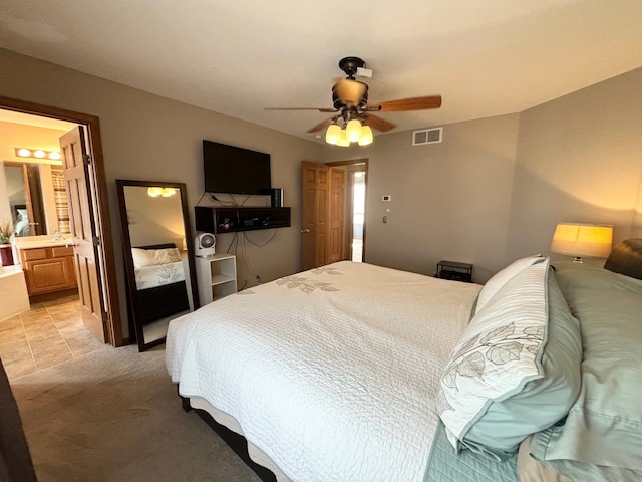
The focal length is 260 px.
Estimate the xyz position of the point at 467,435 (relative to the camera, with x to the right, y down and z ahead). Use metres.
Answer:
(0.40, 0.53, 0.72)

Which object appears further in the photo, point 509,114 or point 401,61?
point 509,114

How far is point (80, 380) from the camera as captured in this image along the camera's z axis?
2.10 meters

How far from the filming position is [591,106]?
94.0 inches

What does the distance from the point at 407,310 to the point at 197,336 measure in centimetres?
128

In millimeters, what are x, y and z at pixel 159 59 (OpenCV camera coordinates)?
(-1268, -1427, 2051)

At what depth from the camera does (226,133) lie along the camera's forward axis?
3.36 metres

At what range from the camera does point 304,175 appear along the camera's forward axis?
4.35 meters

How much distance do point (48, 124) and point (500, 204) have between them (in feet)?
20.5

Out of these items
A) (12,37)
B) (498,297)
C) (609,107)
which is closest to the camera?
(498,297)

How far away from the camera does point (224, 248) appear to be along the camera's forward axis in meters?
3.53

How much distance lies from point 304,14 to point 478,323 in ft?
6.20

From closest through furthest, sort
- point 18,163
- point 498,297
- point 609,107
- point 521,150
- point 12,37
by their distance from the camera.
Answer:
point 498,297
point 12,37
point 609,107
point 521,150
point 18,163

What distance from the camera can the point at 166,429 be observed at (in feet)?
5.41

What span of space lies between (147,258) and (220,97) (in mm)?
1876

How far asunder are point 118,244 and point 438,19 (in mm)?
3206

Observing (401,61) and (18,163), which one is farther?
(18,163)

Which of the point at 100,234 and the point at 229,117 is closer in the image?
the point at 100,234

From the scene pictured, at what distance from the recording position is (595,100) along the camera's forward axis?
236cm

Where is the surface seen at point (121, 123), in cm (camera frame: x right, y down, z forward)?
(-192, -113, 250)

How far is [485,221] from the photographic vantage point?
3.47 meters

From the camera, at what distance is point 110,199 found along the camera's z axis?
2492mm

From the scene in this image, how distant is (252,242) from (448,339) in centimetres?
309
